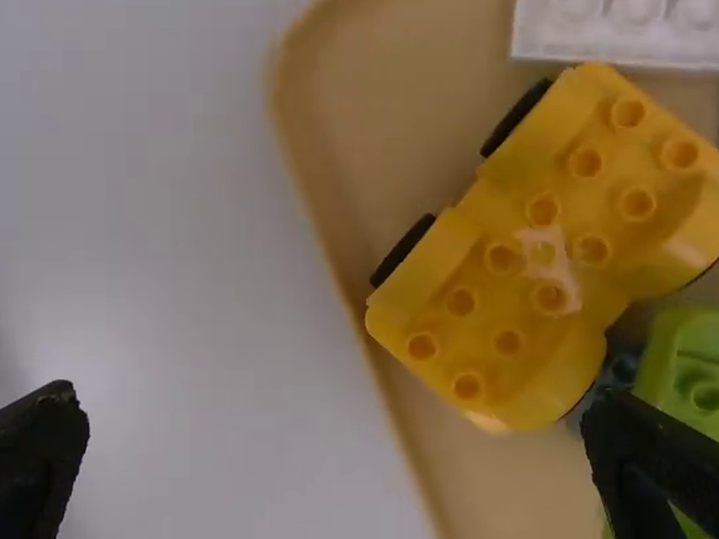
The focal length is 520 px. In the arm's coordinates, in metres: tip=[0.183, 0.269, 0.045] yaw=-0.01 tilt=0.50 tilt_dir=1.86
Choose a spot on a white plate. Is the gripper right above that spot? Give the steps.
White plate: at (625, 4)
Spot straight below the gripper: (366, 340)
Error right in the image: about 0.074 m
Error up in the image: about 0.097 m
Image right, in the arm's axes = (cos(yaw), sin(yaw)) = (cos(-0.01), sin(-0.01)) = (1.000, -0.010)
Image up, in the arm's axes = (-sin(yaw), cos(yaw)) = (0.010, 1.000)
Move = error right * image right + error up * image up = 0.074 * (1.000, -0.010) + 0.097 * (0.010, 1.000) = (0.075, 0.096) m
Target = tip + move = (0.183, 0.269) + (0.075, 0.096) = (0.258, 0.365) m
Distance to move = sqrt(0.075^2 + 0.096^2) = 0.122 m
Lined up (within 0.02 m)? 0.122 >= 0.02, so no
